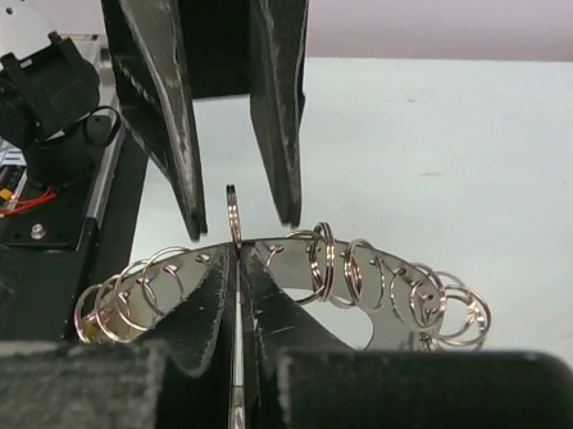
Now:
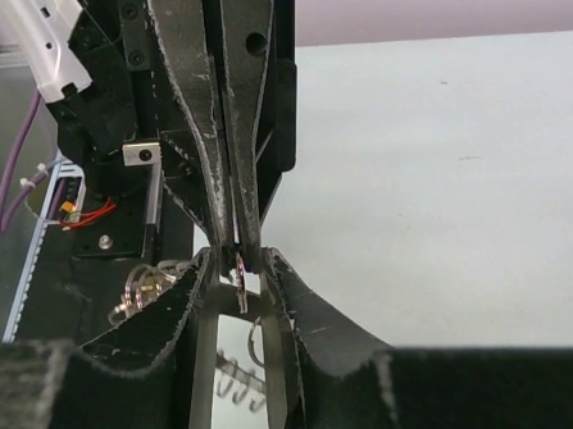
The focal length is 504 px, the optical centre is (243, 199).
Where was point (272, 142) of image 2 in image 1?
moved
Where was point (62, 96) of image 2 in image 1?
[0, 67]
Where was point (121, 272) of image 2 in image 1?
[51, 264]
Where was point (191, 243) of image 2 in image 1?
[131, 241]
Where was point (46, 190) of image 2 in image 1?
out of view
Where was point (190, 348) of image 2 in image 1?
on the gripper
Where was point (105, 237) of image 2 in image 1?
[39, 227]
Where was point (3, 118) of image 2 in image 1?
out of view
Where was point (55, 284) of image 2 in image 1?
out of view
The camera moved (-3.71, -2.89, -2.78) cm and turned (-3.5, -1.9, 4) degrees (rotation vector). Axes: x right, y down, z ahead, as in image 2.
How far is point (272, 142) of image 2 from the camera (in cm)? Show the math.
In image 1: it moved, so can't triangulate
Depth by eye ≈ 22.2 cm
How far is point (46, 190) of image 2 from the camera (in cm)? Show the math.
In image 1: out of view, so can't triangulate
Depth by eye ≈ 57.2 cm
